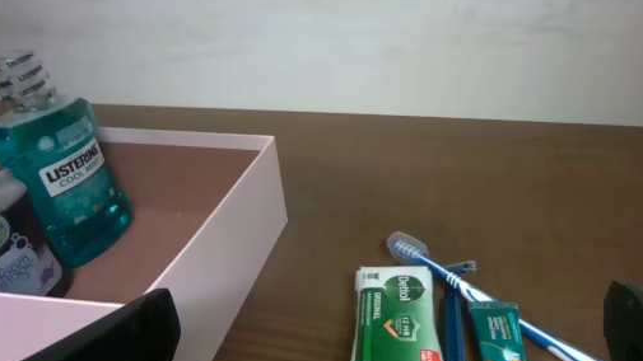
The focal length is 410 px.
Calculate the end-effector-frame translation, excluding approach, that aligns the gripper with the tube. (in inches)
right: 2.9, down: 5.5
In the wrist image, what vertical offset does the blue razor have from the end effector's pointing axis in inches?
down: 5.7
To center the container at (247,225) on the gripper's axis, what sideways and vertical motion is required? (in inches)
left: 3.9, down: 4.1
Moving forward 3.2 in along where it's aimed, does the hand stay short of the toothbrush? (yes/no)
Yes.
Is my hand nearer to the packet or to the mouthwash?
packet
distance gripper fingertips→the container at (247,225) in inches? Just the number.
9.5
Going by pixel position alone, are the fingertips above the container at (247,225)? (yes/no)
No.
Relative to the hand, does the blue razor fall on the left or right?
right
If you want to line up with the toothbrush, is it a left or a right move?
right
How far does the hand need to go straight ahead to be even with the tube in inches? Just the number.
4.5
